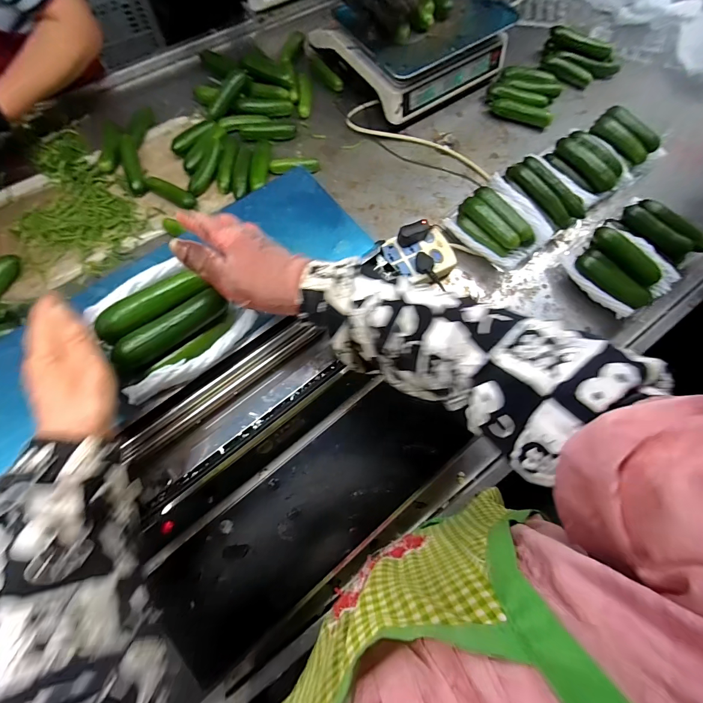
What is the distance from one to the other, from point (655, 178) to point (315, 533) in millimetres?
1008

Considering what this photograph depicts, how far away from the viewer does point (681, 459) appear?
15.9cm

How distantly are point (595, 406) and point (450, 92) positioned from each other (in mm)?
834

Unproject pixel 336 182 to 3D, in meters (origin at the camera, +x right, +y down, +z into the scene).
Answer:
(-0.030, -0.346, 0.701)

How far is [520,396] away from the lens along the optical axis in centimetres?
23.3

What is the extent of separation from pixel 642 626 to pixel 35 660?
323 mm

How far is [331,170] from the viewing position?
709 mm

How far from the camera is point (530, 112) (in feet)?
2.57

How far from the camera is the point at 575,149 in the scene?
686 mm

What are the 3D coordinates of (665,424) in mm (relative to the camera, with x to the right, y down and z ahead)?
(154, 36, 168)

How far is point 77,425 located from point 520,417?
32.6 cm

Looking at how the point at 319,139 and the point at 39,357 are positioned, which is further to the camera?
the point at 319,139

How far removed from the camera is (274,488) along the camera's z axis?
0.39 meters

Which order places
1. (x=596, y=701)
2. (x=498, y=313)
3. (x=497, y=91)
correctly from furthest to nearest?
(x=497, y=91)
(x=498, y=313)
(x=596, y=701)

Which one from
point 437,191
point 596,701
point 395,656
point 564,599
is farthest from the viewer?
point 437,191

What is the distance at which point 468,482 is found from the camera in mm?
521

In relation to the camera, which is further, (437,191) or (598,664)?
(437,191)

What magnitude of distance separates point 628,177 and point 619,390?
78.9 centimetres

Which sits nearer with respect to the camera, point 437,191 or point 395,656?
point 395,656

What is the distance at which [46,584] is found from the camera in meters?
0.22

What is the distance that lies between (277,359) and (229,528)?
192mm

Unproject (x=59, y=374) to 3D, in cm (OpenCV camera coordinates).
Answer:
(-23.5, 1.9, 27.4)

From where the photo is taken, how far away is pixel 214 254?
0.30 metres
